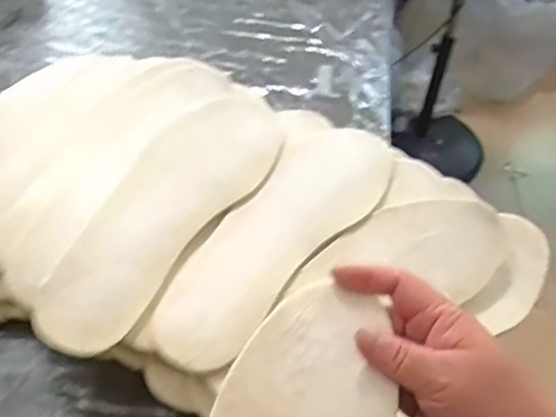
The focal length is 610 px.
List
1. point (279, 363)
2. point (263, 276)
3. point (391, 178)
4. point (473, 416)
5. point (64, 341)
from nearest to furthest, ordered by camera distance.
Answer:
point (473, 416) → point (279, 363) → point (64, 341) → point (263, 276) → point (391, 178)

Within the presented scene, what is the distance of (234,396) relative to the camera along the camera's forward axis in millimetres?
335

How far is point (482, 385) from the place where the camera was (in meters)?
0.310

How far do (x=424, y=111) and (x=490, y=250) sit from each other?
128.6 cm

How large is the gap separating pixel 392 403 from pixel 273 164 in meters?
0.234

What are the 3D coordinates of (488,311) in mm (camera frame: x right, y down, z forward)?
(170, 84, 489)

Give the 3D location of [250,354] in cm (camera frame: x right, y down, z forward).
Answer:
(-1.5, 8.2, 34.2)

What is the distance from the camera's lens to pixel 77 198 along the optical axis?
1.469ft

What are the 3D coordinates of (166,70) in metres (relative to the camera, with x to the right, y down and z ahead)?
(-0.104, -0.129, 0.569)

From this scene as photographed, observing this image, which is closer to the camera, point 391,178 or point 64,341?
point 64,341

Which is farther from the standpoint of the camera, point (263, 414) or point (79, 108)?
point (79, 108)

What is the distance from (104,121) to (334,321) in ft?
0.935

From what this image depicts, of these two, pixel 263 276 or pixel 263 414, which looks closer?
pixel 263 414

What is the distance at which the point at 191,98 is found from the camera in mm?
536

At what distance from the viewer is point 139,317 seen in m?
0.406

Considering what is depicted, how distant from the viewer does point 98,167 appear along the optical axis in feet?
1.563

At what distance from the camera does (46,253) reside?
0.410 metres

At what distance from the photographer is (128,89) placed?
552 mm

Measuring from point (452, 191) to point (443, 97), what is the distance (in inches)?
52.52

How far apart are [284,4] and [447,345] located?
59.5 cm

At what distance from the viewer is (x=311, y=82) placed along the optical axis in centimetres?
69.7

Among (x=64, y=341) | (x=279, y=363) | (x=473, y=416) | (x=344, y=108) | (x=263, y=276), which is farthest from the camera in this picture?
(x=344, y=108)

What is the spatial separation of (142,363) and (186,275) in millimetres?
67
